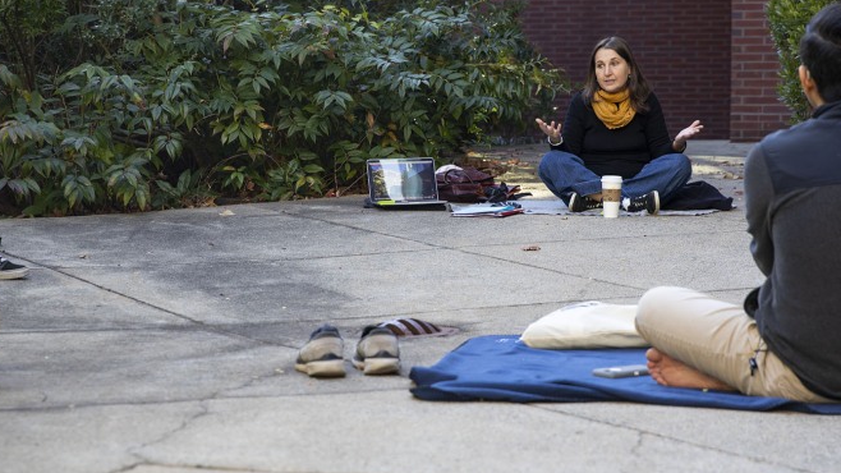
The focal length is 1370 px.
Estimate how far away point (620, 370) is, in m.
4.20
